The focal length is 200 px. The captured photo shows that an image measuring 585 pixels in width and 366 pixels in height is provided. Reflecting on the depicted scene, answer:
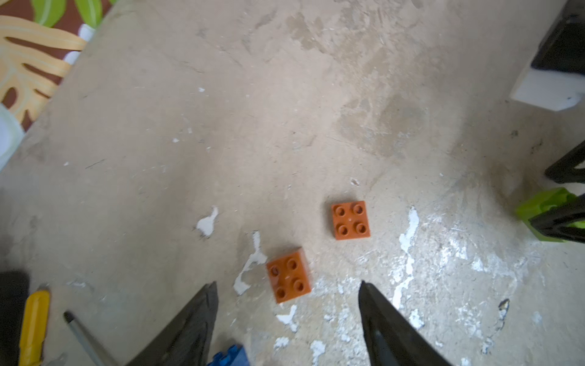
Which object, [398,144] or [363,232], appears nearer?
[363,232]

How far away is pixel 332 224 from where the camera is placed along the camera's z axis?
8.38 inches

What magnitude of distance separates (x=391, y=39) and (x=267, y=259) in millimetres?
277

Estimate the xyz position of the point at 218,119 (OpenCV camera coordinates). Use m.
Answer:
(-0.090, -0.071, 0.258)

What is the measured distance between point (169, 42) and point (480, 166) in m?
0.415

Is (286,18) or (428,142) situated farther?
(286,18)

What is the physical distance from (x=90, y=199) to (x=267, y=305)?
260mm

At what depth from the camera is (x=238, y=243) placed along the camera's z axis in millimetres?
223

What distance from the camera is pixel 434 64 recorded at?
230 millimetres

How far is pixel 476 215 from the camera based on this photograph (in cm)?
19.5

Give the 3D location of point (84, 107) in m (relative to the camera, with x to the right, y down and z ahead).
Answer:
(-0.299, -0.098, 0.297)

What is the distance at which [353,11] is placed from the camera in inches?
10.25

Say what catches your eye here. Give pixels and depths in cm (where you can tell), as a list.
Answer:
- screwdriver [33, 325]
- orange brick [288, 275]: 17.2 cm

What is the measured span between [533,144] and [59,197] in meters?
0.551

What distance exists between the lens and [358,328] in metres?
0.191

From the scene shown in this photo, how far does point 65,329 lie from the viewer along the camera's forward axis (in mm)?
234

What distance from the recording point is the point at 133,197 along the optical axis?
255 millimetres

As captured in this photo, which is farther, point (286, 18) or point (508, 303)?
point (286, 18)
